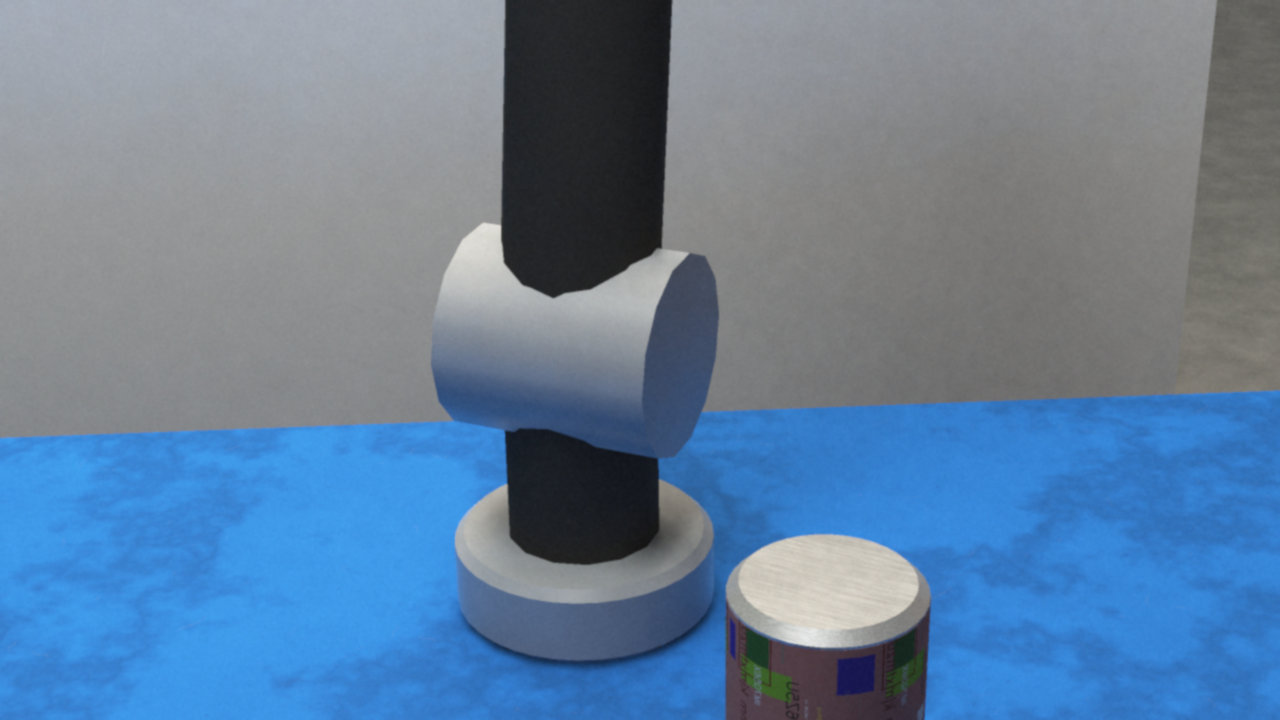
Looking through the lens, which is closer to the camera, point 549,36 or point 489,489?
point 549,36

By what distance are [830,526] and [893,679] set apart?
28.8 cm

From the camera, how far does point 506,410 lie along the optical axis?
0.83 meters

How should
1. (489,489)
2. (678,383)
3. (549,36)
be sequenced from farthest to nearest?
(489,489)
(678,383)
(549,36)

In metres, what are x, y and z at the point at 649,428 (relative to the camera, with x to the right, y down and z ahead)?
(0.004, 0.026, 0.810)

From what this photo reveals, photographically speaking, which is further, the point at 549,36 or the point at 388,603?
the point at 388,603

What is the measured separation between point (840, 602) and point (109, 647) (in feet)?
1.15

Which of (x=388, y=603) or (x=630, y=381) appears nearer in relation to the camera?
(x=630, y=381)

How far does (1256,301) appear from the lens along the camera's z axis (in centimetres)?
312.4

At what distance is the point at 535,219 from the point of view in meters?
0.81

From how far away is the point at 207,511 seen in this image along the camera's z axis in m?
0.97

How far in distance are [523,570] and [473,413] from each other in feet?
0.22

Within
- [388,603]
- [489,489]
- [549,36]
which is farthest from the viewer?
[489,489]

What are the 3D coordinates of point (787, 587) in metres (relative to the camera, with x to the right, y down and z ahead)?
(0.047, 0.073, 0.676)

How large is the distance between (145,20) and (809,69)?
396 mm

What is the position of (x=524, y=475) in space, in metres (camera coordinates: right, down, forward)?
(-0.047, 0.047, 0.849)

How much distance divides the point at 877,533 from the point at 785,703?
287 mm

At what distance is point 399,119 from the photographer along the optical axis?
1277 mm

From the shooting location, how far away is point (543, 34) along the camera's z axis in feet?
2.56

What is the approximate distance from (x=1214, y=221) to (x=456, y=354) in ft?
9.12

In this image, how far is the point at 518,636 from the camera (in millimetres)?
853

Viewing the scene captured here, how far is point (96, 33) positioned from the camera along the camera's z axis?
1244 millimetres

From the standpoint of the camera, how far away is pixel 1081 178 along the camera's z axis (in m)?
1.32
